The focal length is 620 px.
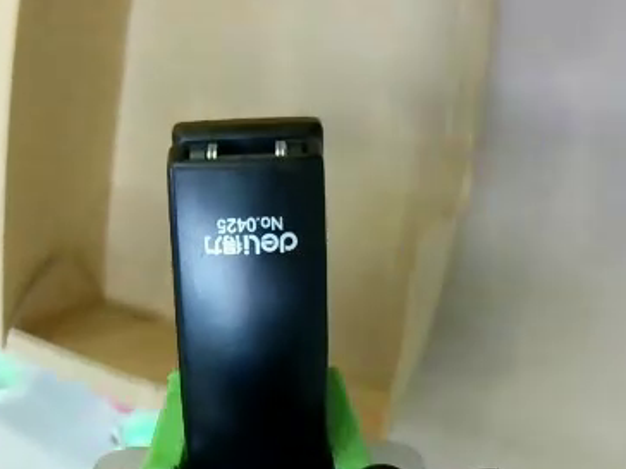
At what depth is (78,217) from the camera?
30.1cm

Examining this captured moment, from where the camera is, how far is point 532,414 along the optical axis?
11.36 inches

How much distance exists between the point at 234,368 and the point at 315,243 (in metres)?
0.026

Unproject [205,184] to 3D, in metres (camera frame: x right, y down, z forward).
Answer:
(-0.018, -0.008, 0.104)

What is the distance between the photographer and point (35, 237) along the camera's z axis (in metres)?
0.271

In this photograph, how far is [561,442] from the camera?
287 mm

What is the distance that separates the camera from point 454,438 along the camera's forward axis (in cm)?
30.2

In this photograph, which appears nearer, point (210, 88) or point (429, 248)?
point (429, 248)

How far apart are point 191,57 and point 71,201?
0.095 meters

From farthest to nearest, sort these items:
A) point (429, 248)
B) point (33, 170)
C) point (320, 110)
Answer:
point (320, 110) → point (33, 170) → point (429, 248)

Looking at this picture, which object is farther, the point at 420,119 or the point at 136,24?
the point at 136,24

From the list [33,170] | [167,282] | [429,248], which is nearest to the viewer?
[429,248]

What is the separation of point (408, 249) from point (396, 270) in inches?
0.46

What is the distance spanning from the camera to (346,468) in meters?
0.110

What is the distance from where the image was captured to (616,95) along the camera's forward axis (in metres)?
0.251

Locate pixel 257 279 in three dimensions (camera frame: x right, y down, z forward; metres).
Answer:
(-0.010, 0.008, 0.107)

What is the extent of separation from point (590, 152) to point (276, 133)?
0.201 metres

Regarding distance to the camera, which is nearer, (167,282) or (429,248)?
(429,248)

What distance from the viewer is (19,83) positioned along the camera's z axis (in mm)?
243

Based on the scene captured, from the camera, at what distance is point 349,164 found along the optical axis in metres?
0.291

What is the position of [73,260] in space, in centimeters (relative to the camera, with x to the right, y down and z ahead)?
(-12.2, 1.3, 30.4)

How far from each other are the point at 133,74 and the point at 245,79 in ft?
0.207

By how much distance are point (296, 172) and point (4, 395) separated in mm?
518
